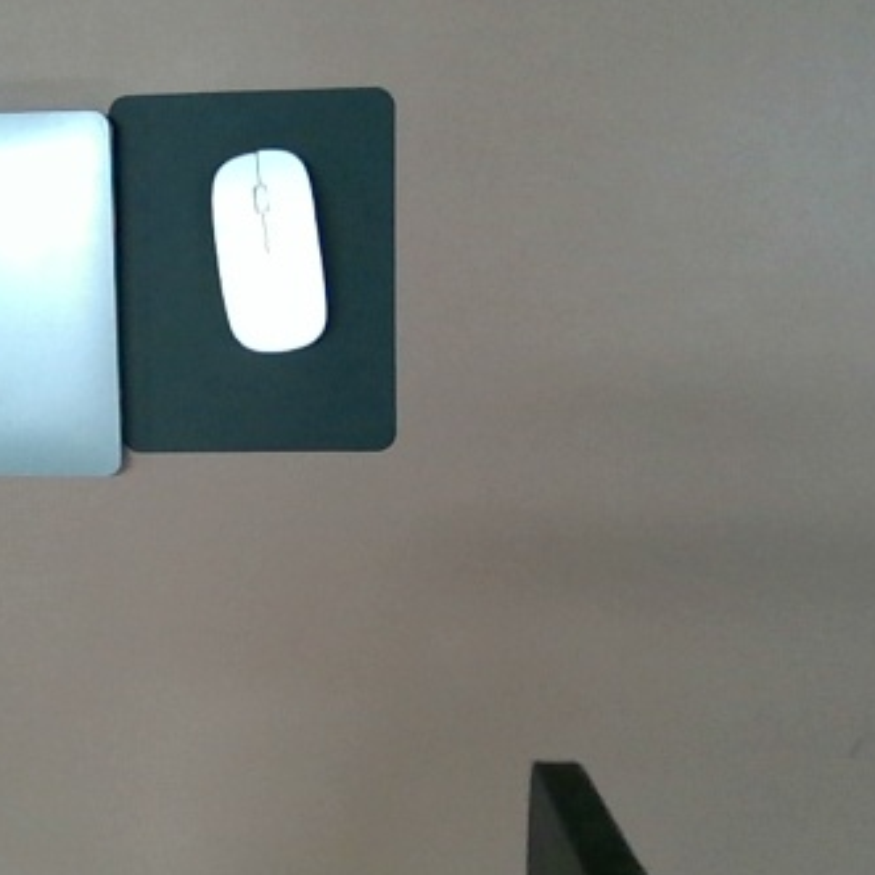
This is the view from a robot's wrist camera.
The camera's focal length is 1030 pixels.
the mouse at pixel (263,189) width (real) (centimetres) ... 5.6
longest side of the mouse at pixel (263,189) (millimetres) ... 112
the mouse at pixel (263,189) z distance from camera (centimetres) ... 57.2
